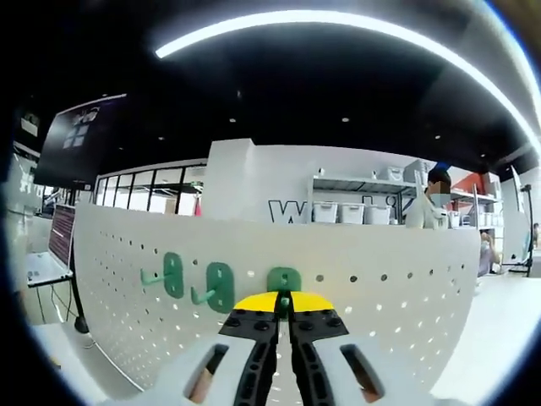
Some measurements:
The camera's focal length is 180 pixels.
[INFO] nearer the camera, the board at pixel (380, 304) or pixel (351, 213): the board at pixel (380, 304)
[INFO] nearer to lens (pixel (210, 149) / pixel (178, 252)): pixel (178, 252)
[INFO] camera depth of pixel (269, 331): 0.2 feet
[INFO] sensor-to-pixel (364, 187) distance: 7.5 feet
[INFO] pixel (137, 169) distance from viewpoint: 11.9 feet
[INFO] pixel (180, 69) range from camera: 4.8 feet
